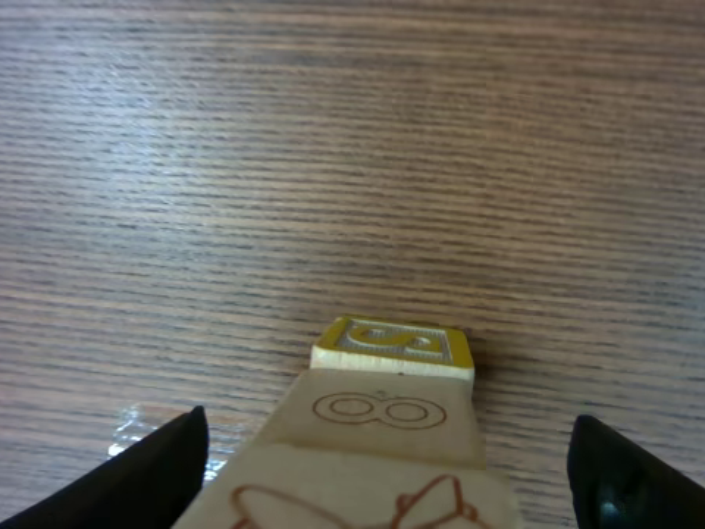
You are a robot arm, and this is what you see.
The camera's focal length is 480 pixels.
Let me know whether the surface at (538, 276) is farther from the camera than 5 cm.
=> Yes
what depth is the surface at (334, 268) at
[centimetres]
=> It's about 11.6 cm away.
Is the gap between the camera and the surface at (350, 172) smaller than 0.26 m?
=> Yes
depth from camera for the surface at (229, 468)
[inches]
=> Estimated at 2.2 in.
